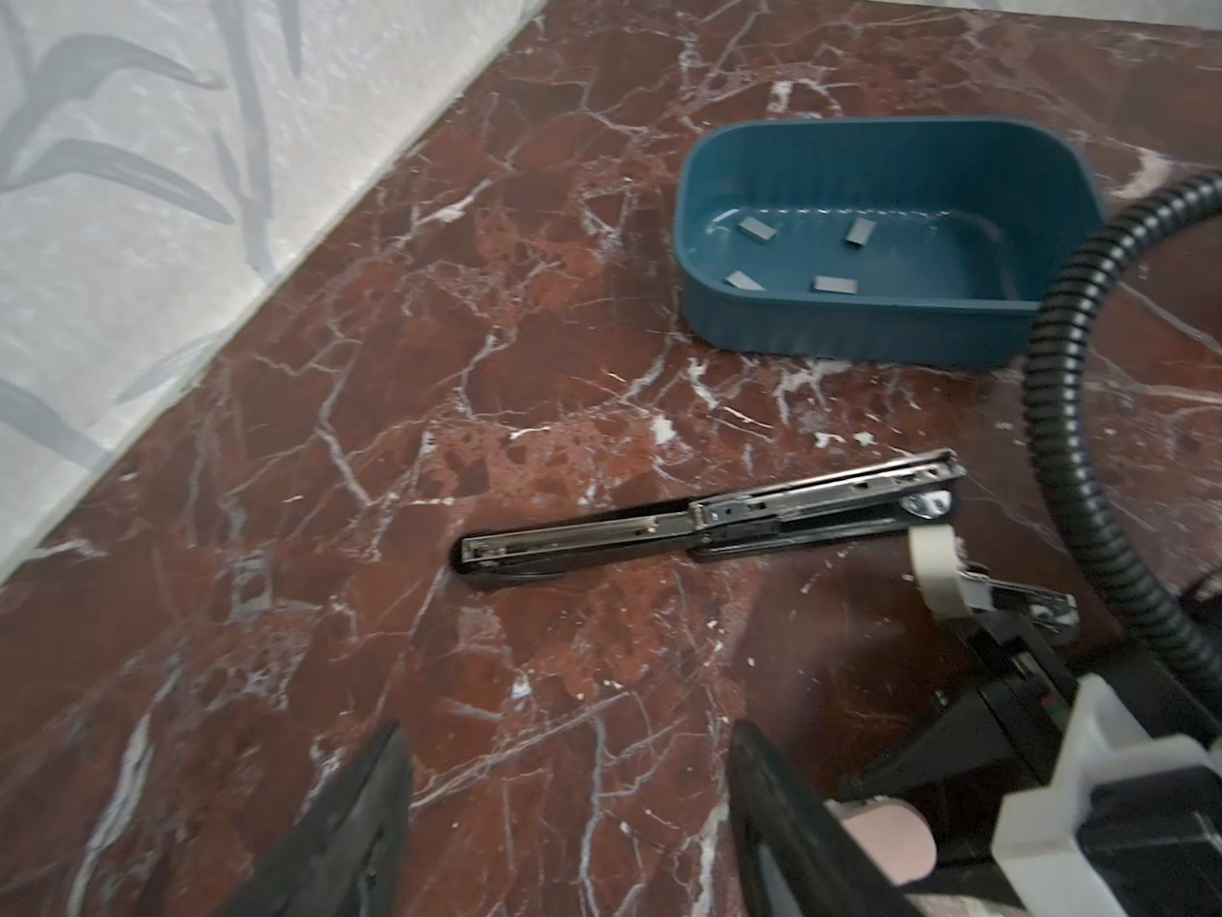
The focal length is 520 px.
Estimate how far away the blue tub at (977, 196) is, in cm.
36.5
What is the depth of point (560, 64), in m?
0.58
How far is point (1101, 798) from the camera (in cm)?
13.0
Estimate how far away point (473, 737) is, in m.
0.27
